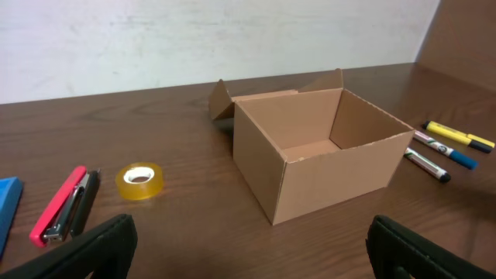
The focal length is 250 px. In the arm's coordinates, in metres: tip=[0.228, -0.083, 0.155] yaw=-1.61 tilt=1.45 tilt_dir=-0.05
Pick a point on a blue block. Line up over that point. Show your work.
Blue block: pixel (11, 184)
Where the gripper would land: below the picture
Offset right in the picture ≈ -0.267 m
Offset up in the picture ≈ 0.151 m
Picture right, in the arm's axes = (cos(yaw), sin(yaw)) = (cos(-1.61), sin(-1.61)) = (-0.039, -0.999)
Picture up, in the arm's axes = (-sin(yaw), cos(yaw)) = (0.999, -0.039)
Move = offset right × picture right + offset up × picture up = -0.267 × (-0.039, -0.999) + 0.151 × (0.999, -0.039) = (0.161, 0.261) m
New position = tip + move = (0.228, -0.083) + (0.161, 0.261) = (0.389, 0.178) m
Distance to move = √(0.161² + 0.261²) = 0.307 m
Lined up before the move (within 0.02 m)? 0.307 ≥ 0.02, so no
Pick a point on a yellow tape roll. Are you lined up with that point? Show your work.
Yellow tape roll: pixel (135, 191)
Where the gripper would land: below the picture
Offset right in the picture ≈ -0.129 m
Offset up in the picture ≈ 0.161 m
Picture right, in the arm's axes = (cos(yaw), sin(yaw)) = (cos(-1.61), sin(-1.61)) = (-0.039, -0.999)
Picture up, in the arm's axes = (-sin(yaw), cos(yaw)) = (0.999, -0.039)
Move = offset right × picture right + offset up × picture up = -0.129 × (-0.039, -0.999) + 0.161 × (0.999, -0.039) = (0.166, 0.123) m
New position = tip + move = (0.228, -0.083) + (0.166, 0.123) = (0.394, 0.040) m
Distance to move = √(0.166² + 0.123²) = 0.207 m
Lined up (within 0.02 m)? 0.207 ≥ 0.02, so no
